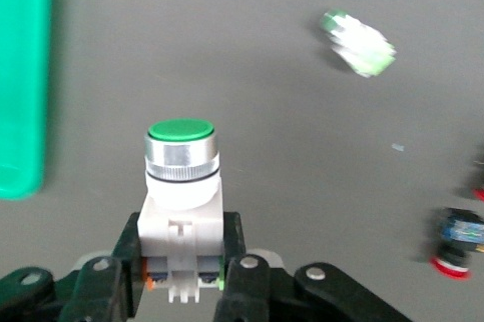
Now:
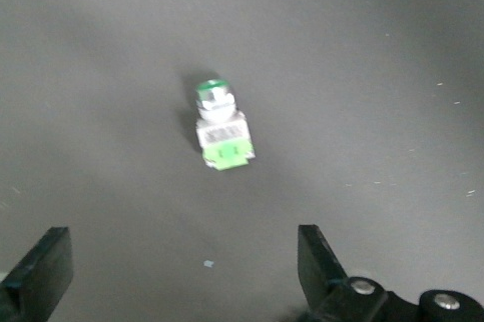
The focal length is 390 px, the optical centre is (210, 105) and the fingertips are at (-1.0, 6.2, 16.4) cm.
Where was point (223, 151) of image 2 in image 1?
[369, 59]
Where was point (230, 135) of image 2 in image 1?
[367, 45]
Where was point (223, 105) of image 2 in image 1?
[348, 25]
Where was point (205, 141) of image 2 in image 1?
[352, 59]
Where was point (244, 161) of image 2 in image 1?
[391, 59]
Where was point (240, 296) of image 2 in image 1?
[435, 157]
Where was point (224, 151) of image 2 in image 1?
[370, 58]
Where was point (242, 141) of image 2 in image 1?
[379, 44]
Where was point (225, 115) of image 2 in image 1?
[356, 32]
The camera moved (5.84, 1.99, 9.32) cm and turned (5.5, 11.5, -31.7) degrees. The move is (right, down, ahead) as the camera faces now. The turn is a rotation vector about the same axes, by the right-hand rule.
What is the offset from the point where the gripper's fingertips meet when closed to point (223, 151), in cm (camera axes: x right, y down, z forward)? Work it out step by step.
In image 1: (369, 59)
Lens distortion: small
With the camera's turn undone = (369, 59) rotated by (-5.5, -11.5, 31.7) degrees = (278, 161)
Shift in x = 278 - 223 = 55 px
Pixels from centre = 278 - 210 = 68 px
Depth = (focal length * move right - pixels from centre * move ahead) / shift = (390 * 5.84 - 68 * 9.32) / 55 = (2277.6 - 633.76) / 55 = 1643.84 / 55 = 29.9 cm
Right of the camera = (x - centre x) * depth / focal length = (223 - 210) * 29.9 / 390 = 1.0 cm
Down from the camera = (y - centre y) * depth / focal length = (151 - 105) * 29.9 / 390 = 3.5 cm
From the fingertips = (right, down, depth) - fingertips = (1.0, 3.5, 29.9) - (-1.0, 6.2, 16.4) = (2.0, -2.7, 13.5) cm
Is that point where the fingertips would close? no
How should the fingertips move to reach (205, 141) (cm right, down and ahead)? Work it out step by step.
In image 1: (352, 59)
Lens distortion: small
With the camera's turn undone = (352, 59) rotated by (-5.5, -11.5, 31.7) degrees = (265, 153)
Shift in x = 265 - 205 = 60 px
Pixels from centre = 265 - 210 = 55 px
Depth = (focal length * move right - pixels from centre * move ahead) / shift = (390 * 5.84 - 55 * 9.32) / 60 = (2277.6 - 512.6) / 60 = 1765 / 60 = 29.4 cm
Right of the camera = (x - centre x) * depth / focal length = (205 - 210) * 29.4 / 390 = -0.4 cm
Down from the camera = (y - centre y) * depth / focal length = (141 - 105) * 29.4 / 390 = 2.7 cm
From the fingertips = (right, down, depth) - fingertips = (-0.4, 2.7, 29.4) - (-1.0, 6.2, 16.4) = (0.6, -3.5, 13.0) cm
Is that point where the fingertips would close? no
